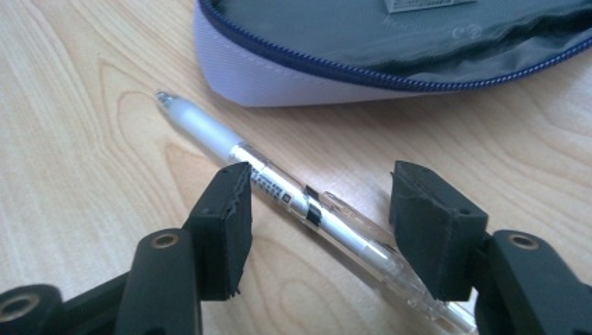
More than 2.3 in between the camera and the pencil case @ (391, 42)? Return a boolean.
True
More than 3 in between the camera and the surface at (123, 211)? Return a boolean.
True
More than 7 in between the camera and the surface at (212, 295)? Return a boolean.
False
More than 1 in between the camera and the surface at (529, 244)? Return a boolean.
True
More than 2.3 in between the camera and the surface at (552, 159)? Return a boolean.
True
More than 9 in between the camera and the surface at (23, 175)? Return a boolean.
False
